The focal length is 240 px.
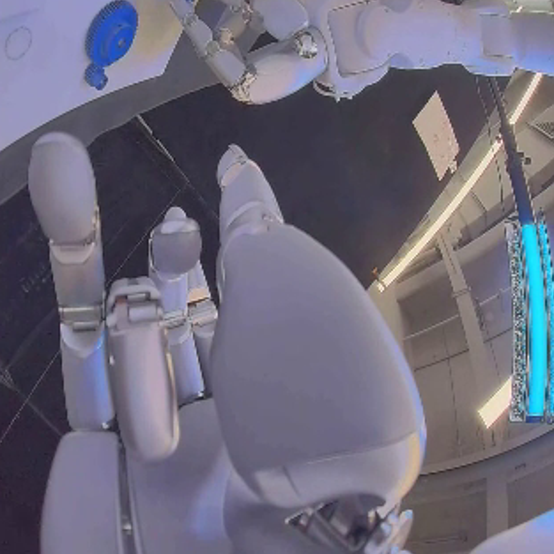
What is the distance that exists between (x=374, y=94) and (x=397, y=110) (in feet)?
0.419

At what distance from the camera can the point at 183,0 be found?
189 mm

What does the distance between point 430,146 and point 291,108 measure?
70.9 centimetres

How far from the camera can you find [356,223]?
1.108 m

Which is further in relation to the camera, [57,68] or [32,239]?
[32,239]

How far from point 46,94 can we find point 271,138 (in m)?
0.911

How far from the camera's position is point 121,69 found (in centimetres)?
21.5

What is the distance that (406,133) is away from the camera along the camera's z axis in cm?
96.3

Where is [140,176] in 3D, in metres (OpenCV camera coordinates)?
(-0.534, -0.316, 0.816)

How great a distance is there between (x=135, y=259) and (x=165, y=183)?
1.048 feet

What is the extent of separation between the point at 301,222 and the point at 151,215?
649 mm

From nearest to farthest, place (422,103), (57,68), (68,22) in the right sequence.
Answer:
(68,22), (57,68), (422,103)

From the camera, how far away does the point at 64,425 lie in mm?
458

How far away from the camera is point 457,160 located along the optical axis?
3.343 feet

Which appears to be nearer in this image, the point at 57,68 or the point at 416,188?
the point at 57,68

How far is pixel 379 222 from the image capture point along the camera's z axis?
3.639 feet

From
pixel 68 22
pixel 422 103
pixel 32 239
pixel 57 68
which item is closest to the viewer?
pixel 68 22

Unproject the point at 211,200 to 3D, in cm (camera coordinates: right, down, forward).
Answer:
(-29.2, -27.3, 102.8)

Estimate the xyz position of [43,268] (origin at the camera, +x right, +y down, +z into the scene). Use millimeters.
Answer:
(-683, -6, 497)

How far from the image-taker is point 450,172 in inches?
40.72

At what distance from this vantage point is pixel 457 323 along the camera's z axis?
7.728 feet

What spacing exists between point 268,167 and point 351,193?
39.2 cm

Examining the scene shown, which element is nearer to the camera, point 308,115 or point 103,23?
point 103,23
